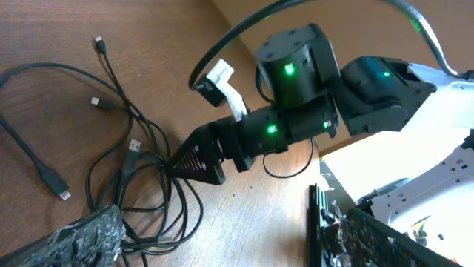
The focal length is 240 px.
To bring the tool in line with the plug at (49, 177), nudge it left.
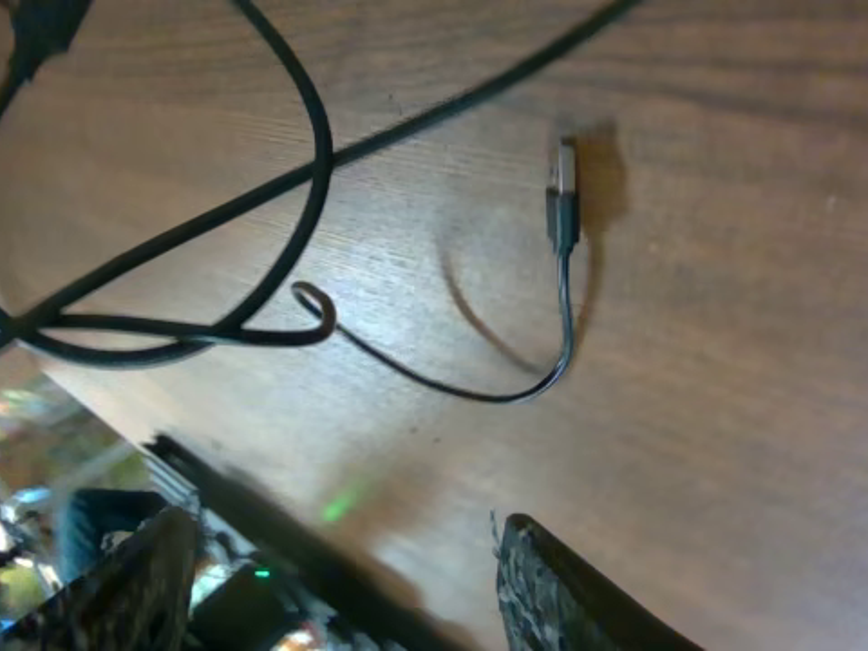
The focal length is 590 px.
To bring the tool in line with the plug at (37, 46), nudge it left.
